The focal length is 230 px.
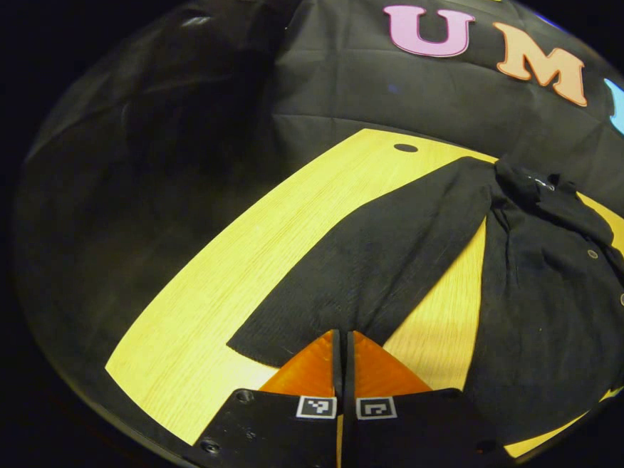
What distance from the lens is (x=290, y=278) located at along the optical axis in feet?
0.539

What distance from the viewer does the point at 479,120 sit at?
44.9 cm

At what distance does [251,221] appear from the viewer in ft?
0.734

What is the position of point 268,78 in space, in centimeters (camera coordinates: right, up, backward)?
(-17.8, 59.9, -58.4)

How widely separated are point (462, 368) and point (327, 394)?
9.6cm

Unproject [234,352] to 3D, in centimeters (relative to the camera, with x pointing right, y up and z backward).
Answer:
(-5.3, -8.5, -12.0)

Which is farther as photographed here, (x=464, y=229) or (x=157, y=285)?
(x=157, y=285)

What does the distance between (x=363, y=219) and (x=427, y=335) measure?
0.432 feet

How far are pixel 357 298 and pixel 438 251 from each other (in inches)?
3.54

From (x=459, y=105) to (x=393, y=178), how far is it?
0.506 meters

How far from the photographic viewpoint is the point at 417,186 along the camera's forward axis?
250 millimetres

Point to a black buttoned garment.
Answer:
[554,323]

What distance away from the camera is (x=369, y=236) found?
0.625 feet

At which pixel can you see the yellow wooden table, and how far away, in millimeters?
(212, 301), 153 millimeters

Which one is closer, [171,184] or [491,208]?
[491,208]

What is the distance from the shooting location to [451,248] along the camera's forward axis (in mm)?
174

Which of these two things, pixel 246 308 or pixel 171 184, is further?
pixel 171 184

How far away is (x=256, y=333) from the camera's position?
0.429ft

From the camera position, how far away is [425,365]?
4.03 inches
